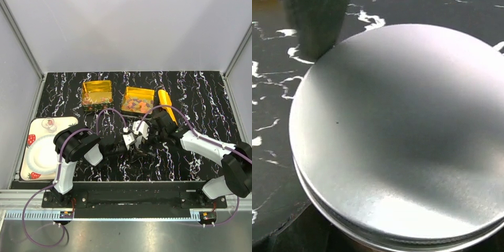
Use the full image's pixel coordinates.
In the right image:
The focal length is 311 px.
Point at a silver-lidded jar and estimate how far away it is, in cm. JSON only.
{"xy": [410, 165], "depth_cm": 9.0}
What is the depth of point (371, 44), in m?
0.111
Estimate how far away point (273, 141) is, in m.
0.172
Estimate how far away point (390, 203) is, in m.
0.084
